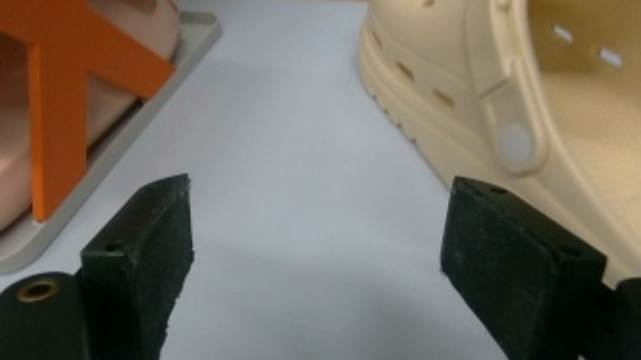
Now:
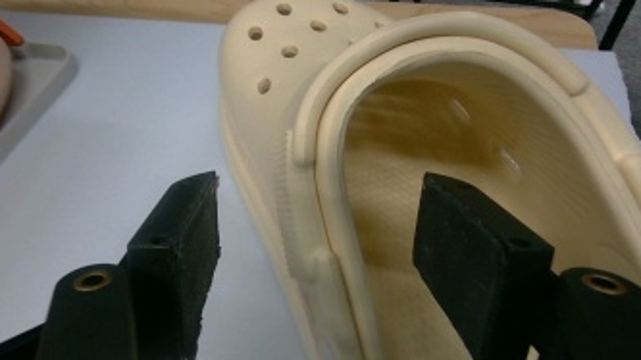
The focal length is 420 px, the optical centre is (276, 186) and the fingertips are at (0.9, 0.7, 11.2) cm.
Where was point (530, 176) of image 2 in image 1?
[631, 59]
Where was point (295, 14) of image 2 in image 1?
out of view
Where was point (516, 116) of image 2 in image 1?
[626, 4]
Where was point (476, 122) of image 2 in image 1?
[578, 36]
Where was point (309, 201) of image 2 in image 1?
[506, 31]
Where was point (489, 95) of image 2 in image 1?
out of view
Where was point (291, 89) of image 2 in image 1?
[454, 0]
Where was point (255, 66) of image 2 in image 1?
out of view
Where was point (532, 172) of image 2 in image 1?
[633, 55]
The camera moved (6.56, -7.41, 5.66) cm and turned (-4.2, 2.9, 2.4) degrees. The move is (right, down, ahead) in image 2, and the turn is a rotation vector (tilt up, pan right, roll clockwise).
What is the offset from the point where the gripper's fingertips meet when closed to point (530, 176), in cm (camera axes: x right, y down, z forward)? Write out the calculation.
Match in image 1: (631, 59)
Lens distortion: small
Corrected for the turn = (631, 59) rotated by (4.2, -2.9, -2.4) degrees = (598, 16)
Shift in y = 16 − 176 = -160 px
Pixels from centre = 16 − 186 = -170 px
Depth = (focal length × move down − pixels from centre × move ahead) / shift = (420 × (-7.41) − (-170) × 5.66) / (-160) = (-3112.2 − (-962.2)) / (-160) = -2150 / (-160) = 13.4 cm
Right of the camera = (x − centre x) × depth / focal length = (530 − 276) × 13.4 / 420 = 8.1 cm
Down from the camera = (y − centre y) × depth / focal length = (176 − 186) × 13.4 / 420 = -0.3 cm
From the fingertips = (right, down, depth) − fingertips = (8.1, -0.3, 13.4) − (0.9, 0.7, 11.2) = (7.2, -1.0, 2.2) cm
Would the fingertips close on that exact spot? no
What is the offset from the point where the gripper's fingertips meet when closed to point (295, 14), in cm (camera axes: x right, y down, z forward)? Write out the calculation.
Match in image 1: out of view, so can't triangulate
Estimated depth ≈ 17.3 cm
Right of the camera = (x − centre x) × depth / focal length = (295 − 276) × 17.3 / 420 = 0.8 cm
Down from the camera = (y − centre y) × depth / focal length = (14 − 186) × 17.3 / 420 = -7.1 cm
From the fingertips = (right, down, depth) − fingertips = (0.8, -7.1, 17.3) − (0.9, 0.7, 11.2) = (-0.1, -7.8, 6.1) cm
Would the fingertips close on that exact spot? no
